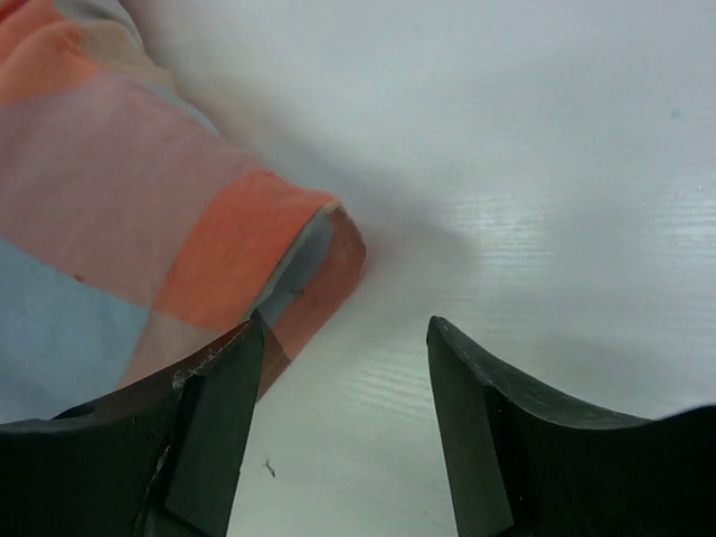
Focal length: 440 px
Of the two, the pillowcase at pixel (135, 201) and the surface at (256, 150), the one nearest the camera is the pillowcase at pixel (135, 201).
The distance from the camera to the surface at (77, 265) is 7.5 inches.
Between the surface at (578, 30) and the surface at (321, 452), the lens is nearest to the surface at (578, 30).
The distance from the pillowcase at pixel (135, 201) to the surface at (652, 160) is 8.7 inches.
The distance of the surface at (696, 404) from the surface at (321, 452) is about 7.8 inches.
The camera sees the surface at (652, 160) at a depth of 7.3 inches.
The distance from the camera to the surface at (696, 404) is 6.9 inches.
